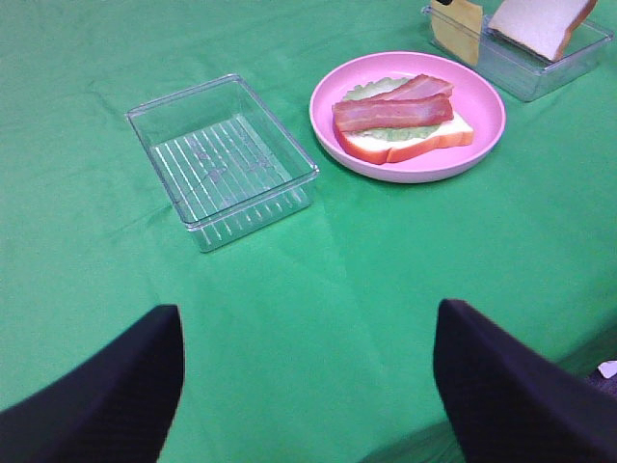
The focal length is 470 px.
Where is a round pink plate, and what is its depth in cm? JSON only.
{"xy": [476, 100], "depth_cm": 54.9}
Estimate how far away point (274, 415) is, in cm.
34.6
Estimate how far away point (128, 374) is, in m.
0.087
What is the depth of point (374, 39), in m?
0.677
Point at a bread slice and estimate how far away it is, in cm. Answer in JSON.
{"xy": [541, 24], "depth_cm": 61.0}
